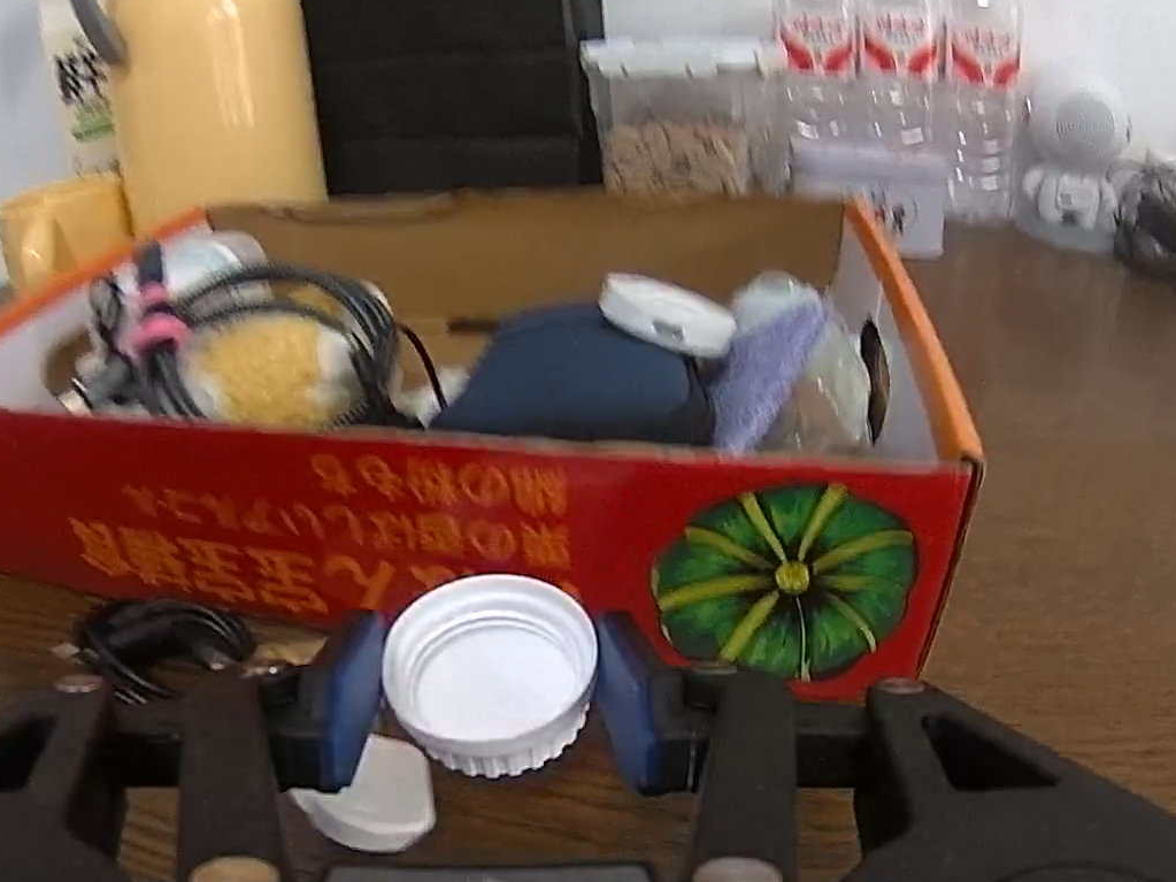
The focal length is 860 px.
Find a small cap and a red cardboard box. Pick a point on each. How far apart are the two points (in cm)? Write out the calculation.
Small cap: at (651, 311), depth ≈ 23.8 cm
Red cardboard box: at (811, 570), depth ≈ 17.5 cm
Difference across the image ≈ 6.8 cm
Depth difference = 23.8 − 17.5 = 6.3 cm
Total distance = √(difference across the image² + depth difference²) = √(6.8² + 6.3²) = 9.3 cm
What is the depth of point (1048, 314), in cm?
40.3
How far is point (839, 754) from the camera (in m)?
0.086
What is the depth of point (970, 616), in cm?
21.5
